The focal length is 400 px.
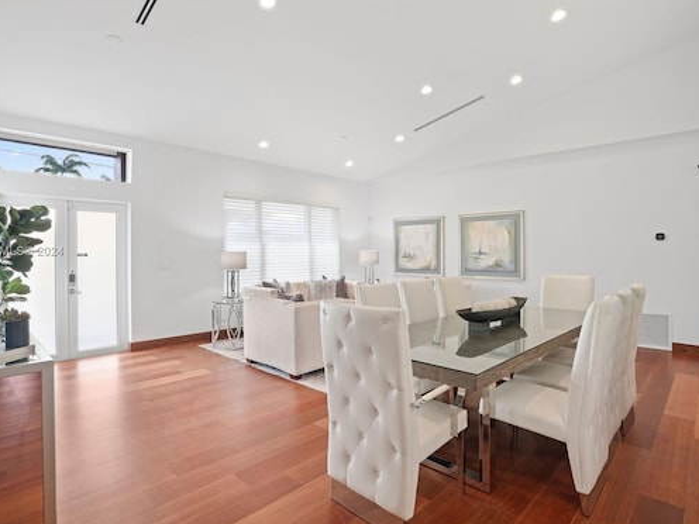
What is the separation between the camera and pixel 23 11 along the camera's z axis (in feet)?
9.35

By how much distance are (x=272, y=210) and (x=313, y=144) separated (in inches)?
55.8

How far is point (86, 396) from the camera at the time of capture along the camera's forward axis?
356 cm

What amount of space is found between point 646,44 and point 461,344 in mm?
4789

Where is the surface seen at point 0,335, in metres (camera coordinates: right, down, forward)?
(-1.65, 0.35, 1.82)

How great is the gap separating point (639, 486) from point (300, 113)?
15.9 feet

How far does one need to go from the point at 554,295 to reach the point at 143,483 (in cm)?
371

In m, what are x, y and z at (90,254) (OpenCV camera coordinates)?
(-3.29, -0.10, 4.92)

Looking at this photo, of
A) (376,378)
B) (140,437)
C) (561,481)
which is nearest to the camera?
(376,378)

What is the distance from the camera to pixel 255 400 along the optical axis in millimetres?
3522

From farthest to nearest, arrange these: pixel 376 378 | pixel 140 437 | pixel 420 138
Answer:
pixel 420 138
pixel 140 437
pixel 376 378

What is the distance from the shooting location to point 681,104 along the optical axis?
194 inches

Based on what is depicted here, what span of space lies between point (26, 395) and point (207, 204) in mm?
4678

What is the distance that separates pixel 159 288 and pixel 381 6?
439 cm

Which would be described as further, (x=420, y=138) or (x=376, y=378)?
(x=420, y=138)

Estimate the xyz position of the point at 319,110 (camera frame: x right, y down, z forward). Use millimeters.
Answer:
(-405, -1991, 5141)

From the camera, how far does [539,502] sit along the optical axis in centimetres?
217

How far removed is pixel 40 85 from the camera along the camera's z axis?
12.3 feet

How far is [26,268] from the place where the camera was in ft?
6.07

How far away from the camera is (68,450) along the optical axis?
2617mm

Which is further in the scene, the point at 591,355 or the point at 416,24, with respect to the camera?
the point at 416,24

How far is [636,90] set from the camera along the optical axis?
5.21 m

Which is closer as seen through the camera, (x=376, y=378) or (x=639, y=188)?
(x=376, y=378)
